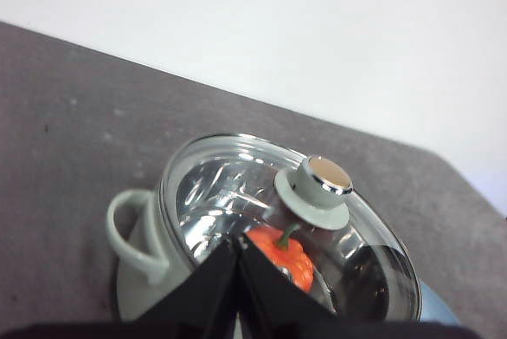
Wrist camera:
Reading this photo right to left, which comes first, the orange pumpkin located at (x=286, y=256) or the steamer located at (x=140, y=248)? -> The orange pumpkin.
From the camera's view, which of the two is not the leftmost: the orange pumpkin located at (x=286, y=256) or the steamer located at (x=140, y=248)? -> The orange pumpkin.
